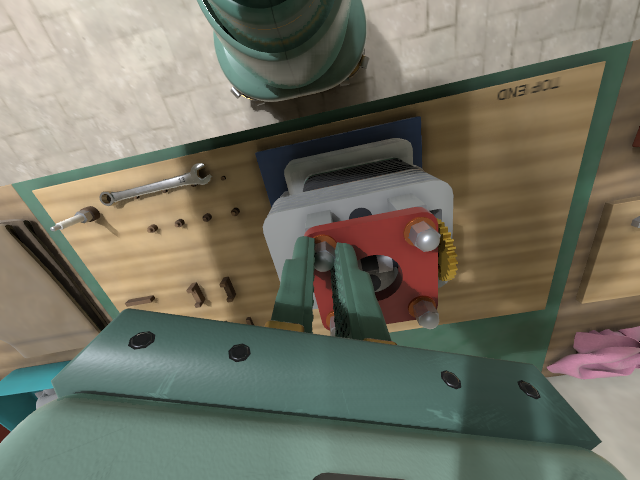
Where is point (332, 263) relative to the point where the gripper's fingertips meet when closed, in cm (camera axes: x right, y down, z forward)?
(0.5, 0.5, -1.2)

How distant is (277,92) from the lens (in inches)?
31.39

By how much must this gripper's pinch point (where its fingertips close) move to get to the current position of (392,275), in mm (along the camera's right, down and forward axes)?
(59, 21, 57)

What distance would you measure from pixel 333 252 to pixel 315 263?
0.013m

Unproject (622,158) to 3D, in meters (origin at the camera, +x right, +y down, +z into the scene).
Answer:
(0.448, -0.121, 0.367)

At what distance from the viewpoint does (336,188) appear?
210 millimetres

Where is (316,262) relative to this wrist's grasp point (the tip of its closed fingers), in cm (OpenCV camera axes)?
(-0.4, 0.4, -1.4)

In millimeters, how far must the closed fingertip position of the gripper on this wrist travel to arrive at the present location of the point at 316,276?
21

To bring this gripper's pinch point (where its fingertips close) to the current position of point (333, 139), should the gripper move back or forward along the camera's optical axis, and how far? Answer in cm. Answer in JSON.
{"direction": "forward", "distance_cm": 17.8}

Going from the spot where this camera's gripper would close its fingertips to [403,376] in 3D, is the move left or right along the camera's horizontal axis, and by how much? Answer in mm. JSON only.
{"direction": "right", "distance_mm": 18}

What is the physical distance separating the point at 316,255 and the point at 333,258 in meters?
0.010

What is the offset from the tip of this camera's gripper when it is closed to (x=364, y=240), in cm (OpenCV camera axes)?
(2.6, -0.8, 0.2)

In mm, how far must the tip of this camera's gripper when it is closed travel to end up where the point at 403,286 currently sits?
63

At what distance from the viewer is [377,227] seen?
15.0 cm

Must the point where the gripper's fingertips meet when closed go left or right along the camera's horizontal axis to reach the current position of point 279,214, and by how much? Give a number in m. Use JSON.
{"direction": "left", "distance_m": 0.032}

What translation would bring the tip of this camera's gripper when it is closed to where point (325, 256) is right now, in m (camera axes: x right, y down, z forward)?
(0.001, 0.001, -0.015)

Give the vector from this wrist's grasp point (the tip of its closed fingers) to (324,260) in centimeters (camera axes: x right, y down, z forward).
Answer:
(0.1, 0.3, -1.5)

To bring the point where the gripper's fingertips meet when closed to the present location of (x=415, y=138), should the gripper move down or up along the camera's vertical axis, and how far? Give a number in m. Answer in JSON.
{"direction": "up", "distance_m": 0.144}

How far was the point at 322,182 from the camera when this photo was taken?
0.244m

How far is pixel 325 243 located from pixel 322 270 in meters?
0.017
